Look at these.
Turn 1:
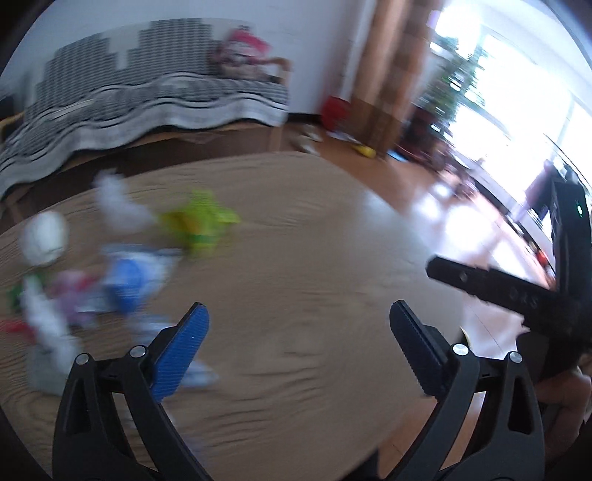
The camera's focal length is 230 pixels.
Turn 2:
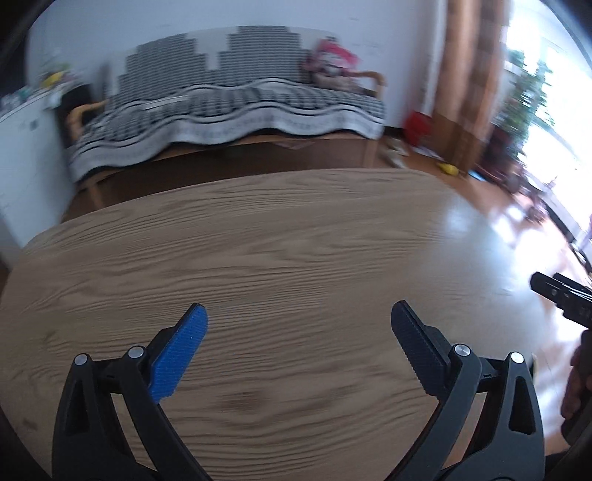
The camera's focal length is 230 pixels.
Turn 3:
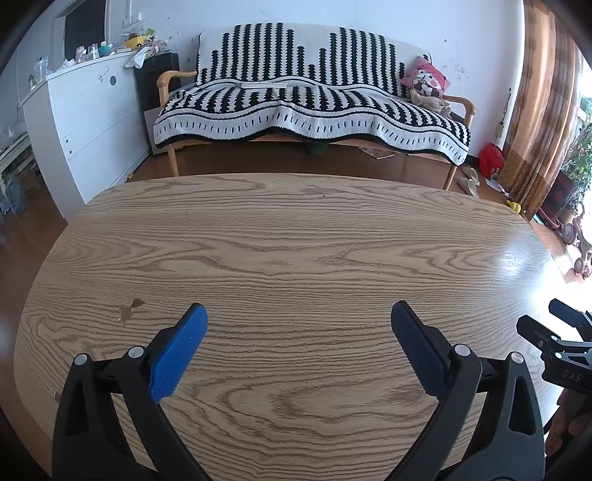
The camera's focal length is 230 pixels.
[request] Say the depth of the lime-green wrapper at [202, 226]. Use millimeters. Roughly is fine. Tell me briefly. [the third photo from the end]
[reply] Close to 248 mm.
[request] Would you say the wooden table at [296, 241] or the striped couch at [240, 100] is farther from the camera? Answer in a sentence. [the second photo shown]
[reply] The striped couch is deeper.
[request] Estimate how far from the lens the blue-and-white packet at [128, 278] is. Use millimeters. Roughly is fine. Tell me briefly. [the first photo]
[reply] Approximately 174 mm.
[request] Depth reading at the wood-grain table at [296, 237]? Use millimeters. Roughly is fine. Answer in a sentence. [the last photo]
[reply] Its depth is about 305 mm.
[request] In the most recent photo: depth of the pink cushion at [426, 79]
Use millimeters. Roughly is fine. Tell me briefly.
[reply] About 998 mm.
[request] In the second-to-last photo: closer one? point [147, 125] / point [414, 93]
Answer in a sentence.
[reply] Pretty sure it's point [147, 125].
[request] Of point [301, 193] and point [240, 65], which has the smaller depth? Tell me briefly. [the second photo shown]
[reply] Point [301, 193], by the look of it.
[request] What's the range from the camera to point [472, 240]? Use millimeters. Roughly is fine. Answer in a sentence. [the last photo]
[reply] Point [472, 240] sits about 324 mm away.
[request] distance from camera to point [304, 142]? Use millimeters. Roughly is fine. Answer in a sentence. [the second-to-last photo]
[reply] It's 1636 mm away.
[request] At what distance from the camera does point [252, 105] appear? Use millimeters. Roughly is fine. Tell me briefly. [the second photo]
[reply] Roughly 845 mm from the viewpoint.
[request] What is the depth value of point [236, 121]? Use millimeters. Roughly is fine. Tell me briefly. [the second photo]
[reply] Maybe 853 mm.
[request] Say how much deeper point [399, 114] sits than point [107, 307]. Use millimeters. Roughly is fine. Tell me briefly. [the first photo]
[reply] Approximately 1399 mm.
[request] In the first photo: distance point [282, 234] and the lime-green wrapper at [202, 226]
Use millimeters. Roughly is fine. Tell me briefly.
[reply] 115 mm or so.
